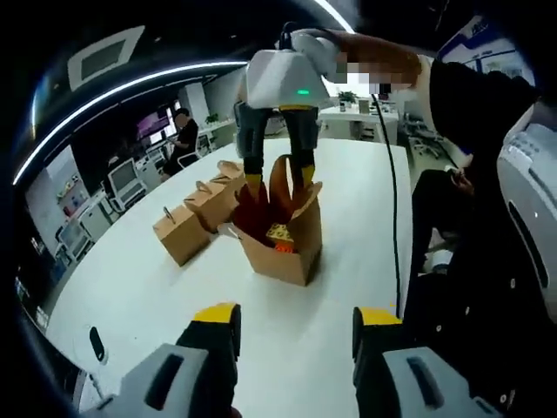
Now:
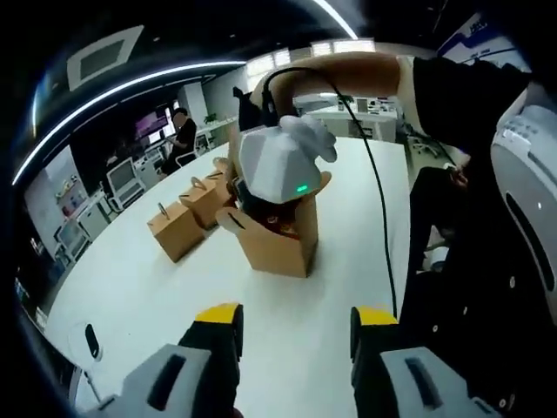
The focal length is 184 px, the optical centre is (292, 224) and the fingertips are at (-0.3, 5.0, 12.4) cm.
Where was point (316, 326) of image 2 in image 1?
[317, 331]
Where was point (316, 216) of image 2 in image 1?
[320, 221]
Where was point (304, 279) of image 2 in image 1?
[304, 286]
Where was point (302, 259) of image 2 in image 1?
[302, 270]
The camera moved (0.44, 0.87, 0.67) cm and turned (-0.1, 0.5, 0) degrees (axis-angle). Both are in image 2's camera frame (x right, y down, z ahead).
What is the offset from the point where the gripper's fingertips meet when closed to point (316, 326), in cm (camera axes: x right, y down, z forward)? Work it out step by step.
In image 1: (317, 331)
Lens distortion: too large to triangulate
Estimated depth ≈ 21.5 cm
Right of the camera ≈ 3.2 cm
Down from the camera ≈ 13.4 cm
Offset = (right, down, depth) − fingertips = (3.2, 13.4, 21.5) − (-0.3, 5.0, 12.4) = (3.5, 8.4, 9.1) cm
Between the fingers? no
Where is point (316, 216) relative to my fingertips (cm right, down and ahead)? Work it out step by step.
In image 1: (320, 221)
Lens distortion: small
Without the rotation = (320, 221) rotated by (0.1, -0.5, 0) degrees = (318, 221)
Parallax in y = 221 − 216 = 5 px, too small to triangulate
Estimated depth ≈ 30.4 cm
Right of the camera = (x − centre x) × depth / focal length = (316 − 292) × 30.4 / 184 = 4.0 cm
Down from the camera = (y − centre y) × depth / focal length = (216 − 224) × 30.4 / 184 = -1.3 cm
Offset = (right, down, depth) − fingertips = (4.0, -1.3, 30.4) − (-0.3, 5.0, 12.4) = (4.3, -6.3, 18.0) cm
Between the fingers? no
